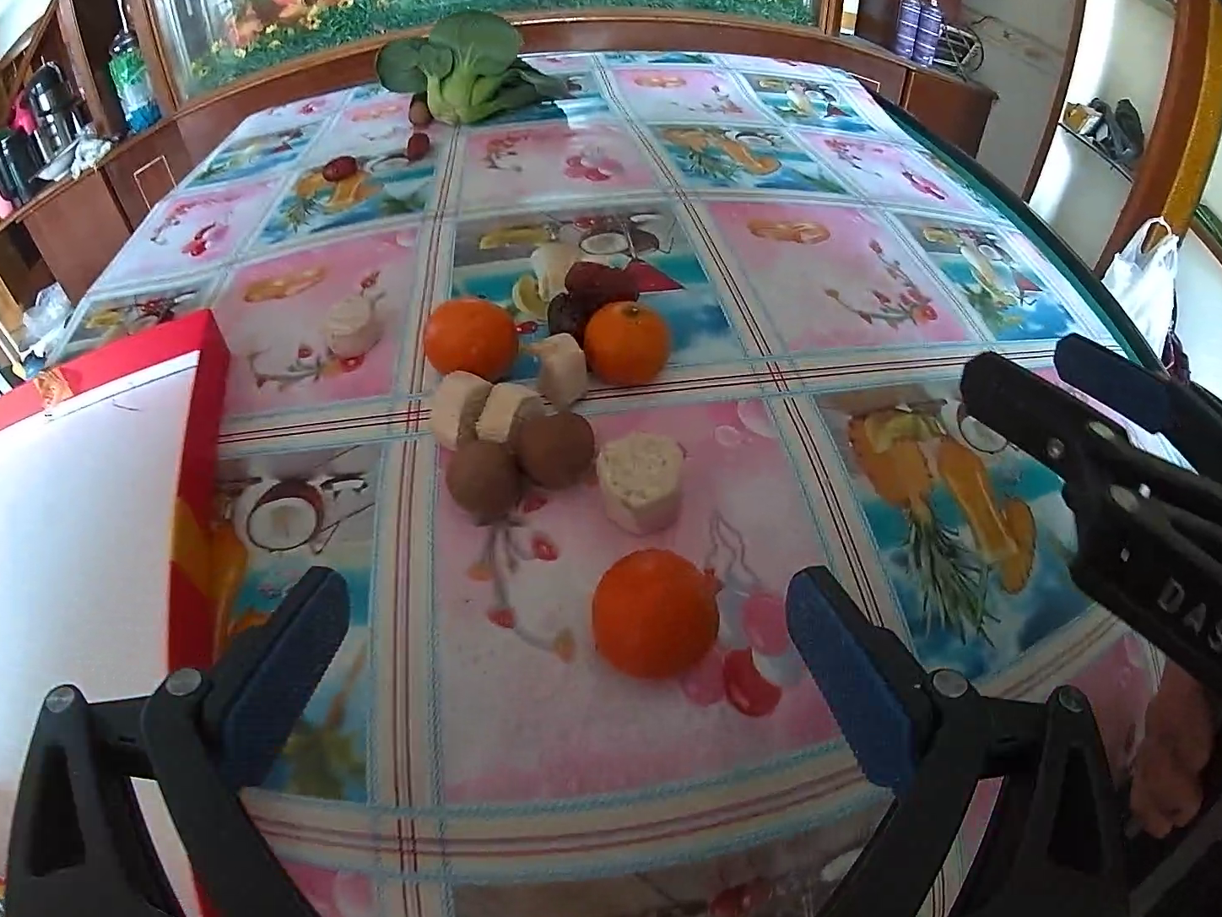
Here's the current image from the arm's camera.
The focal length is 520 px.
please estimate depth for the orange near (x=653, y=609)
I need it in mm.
116 mm or so.
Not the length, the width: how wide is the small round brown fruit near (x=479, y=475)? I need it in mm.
It's about 24 mm across.
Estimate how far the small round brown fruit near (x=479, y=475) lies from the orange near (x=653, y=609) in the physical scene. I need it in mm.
About 65 mm, straight-line.
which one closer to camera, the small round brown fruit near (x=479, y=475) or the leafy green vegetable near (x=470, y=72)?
The closer one is the small round brown fruit.
